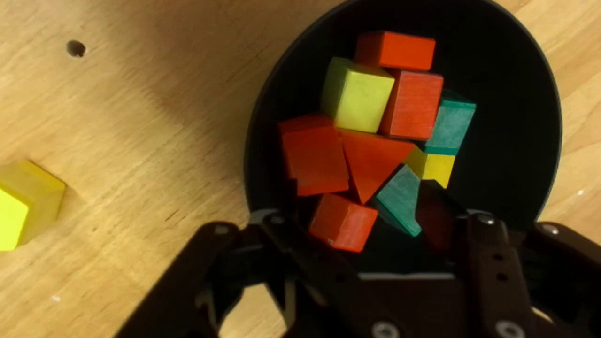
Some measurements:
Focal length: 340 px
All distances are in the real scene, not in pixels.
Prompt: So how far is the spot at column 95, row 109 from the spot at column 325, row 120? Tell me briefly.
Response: Somewhere around 13.9 cm.

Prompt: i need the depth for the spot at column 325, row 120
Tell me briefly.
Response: Approximately 18.0 cm.

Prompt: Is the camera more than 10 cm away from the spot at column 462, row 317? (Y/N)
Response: N

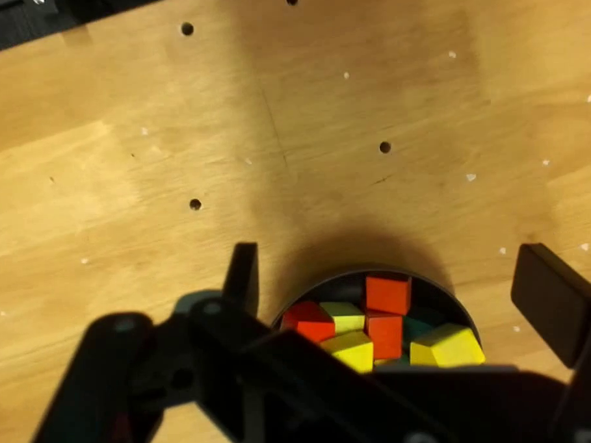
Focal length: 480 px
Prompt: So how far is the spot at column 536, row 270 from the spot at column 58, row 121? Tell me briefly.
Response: Somewhere around 35.5 cm.

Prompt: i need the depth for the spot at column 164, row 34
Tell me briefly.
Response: Approximately 35.9 cm.

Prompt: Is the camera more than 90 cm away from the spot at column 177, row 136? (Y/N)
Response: N

